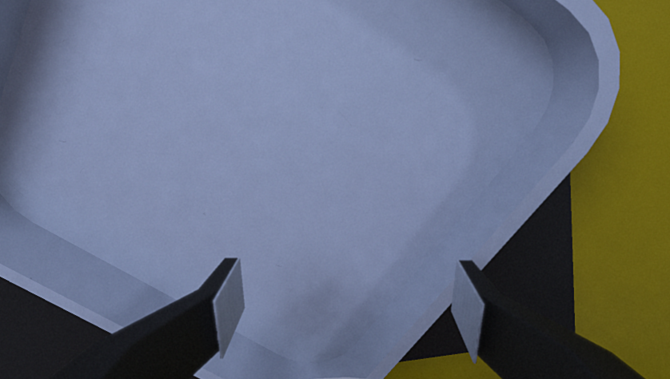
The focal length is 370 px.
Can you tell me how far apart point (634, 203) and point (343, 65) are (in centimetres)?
15.0

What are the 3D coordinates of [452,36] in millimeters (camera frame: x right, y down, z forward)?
(48, -62, 148)

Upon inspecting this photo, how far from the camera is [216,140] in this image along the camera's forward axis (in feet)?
0.55

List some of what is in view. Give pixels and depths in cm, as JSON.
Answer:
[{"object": "tray", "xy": [286, 157], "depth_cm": 16.8}]

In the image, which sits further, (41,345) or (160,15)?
(41,345)

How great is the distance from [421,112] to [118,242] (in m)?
0.16

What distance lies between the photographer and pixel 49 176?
0.18 metres

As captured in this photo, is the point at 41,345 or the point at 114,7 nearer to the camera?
the point at 114,7

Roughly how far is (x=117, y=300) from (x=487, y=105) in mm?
193

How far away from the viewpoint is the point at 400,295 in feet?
0.60

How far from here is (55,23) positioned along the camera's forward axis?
15.5cm

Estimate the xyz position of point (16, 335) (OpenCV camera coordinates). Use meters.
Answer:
(-0.186, 0.085, 0.214)

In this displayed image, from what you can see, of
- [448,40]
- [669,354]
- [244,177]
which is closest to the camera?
[448,40]

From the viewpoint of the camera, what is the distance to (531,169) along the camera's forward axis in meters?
0.14

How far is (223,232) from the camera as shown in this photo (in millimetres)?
182

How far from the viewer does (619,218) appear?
17.4 centimetres

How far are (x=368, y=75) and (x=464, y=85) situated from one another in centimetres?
4.1

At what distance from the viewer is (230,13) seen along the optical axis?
0.492ft
